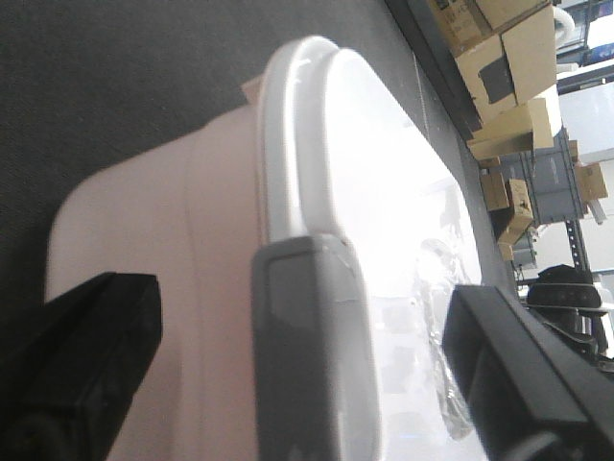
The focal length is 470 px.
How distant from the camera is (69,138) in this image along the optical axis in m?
0.24

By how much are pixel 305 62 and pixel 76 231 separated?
121 mm

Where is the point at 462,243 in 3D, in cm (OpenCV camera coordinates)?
(12.1, 2.5, 34.5)

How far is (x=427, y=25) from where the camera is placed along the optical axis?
1200 millimetres

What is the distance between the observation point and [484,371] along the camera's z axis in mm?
90

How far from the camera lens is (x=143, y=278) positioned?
11.5 centimetres

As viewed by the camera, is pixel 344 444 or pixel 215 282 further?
pixel 215 282

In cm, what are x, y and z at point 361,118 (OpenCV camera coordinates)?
(2.6, -3.6, 18.7)

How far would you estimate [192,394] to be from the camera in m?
0.16

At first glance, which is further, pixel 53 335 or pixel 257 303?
pixel 257 303

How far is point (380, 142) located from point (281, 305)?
4.16 inches

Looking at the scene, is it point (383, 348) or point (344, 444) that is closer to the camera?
point (344, 444)

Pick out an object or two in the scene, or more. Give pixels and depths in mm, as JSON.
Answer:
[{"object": "grey latch", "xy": [307, 355], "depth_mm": 121}]

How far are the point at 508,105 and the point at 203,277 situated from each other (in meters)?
1.67

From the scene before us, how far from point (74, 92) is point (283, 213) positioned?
6.56 inches

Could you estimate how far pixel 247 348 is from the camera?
0.15m

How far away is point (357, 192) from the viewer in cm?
16.5

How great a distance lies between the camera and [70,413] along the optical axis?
74 millimetres
